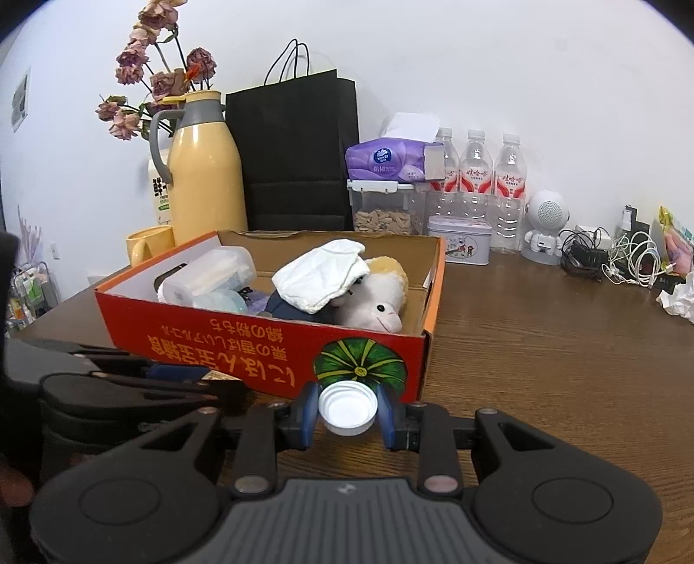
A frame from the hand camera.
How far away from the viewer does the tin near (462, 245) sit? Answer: 48.3 cm
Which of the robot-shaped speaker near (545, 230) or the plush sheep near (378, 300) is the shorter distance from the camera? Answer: the plush sheep
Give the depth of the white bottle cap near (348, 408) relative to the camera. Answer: 13.2 cm
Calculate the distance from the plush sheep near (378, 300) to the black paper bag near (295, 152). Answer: 38.7 cm
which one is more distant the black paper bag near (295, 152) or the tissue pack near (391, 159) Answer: the black paper bag
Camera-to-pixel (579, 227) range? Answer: 47.7 cm
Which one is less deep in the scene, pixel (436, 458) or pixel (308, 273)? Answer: pixel (436, 458)
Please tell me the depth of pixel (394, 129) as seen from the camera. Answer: 48.5 cm
